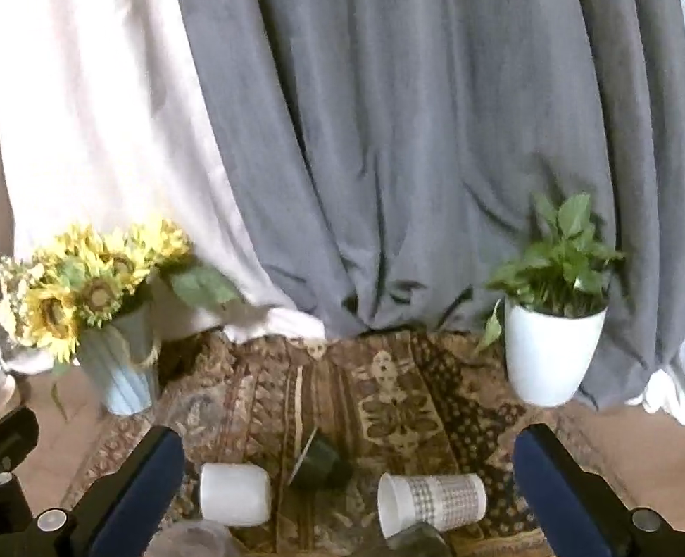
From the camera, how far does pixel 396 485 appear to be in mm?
353

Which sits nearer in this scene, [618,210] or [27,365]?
[618,210]

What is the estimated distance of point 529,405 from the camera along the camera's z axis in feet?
1.77

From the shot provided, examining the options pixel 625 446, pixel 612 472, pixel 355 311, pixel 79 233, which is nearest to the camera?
pixel 612 472

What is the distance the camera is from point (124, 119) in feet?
1.75

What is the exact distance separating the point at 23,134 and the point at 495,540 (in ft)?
2.75

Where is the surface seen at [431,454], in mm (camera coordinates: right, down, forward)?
(105, 207, 476)

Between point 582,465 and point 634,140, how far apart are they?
0.38 meters

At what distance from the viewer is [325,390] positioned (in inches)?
24.10

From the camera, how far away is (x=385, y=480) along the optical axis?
0.38 meters

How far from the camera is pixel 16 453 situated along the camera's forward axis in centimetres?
12.1

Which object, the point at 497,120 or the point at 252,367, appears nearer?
the point at 497,120

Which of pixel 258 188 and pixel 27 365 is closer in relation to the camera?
pixel 258 188

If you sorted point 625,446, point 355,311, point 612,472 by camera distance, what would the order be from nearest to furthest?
1. point 612,472
2. point 625,446
3. point 355,311

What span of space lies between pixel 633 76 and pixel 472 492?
469mm

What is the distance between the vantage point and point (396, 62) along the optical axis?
1.618ft

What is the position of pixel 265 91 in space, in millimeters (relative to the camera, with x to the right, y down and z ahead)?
(-94, -231, 494)

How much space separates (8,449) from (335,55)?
52.3cm

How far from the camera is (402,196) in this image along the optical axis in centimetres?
55.4

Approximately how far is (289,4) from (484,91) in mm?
276

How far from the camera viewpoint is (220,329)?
0.70m

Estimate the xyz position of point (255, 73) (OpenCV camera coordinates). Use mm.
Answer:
(-106, -253, 484)

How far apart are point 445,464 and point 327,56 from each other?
511mm
